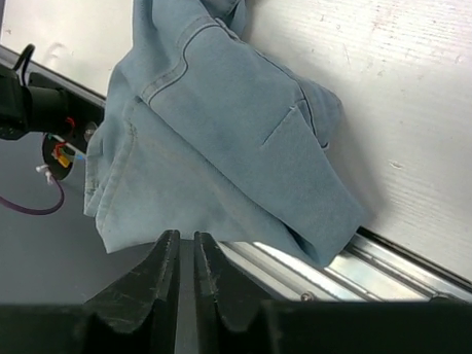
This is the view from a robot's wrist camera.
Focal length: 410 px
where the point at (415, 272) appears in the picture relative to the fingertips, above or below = below
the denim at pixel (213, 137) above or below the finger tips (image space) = above
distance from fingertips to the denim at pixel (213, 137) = 20.6cm
